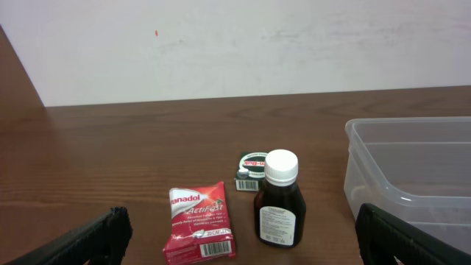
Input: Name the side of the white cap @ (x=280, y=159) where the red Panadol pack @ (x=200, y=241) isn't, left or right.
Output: Right.
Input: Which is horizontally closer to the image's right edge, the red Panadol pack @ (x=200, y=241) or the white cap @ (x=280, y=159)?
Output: The white cap.
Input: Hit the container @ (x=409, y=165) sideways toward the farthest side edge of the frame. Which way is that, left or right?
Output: Left.
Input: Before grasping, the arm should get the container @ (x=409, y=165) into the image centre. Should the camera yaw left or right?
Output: Right.
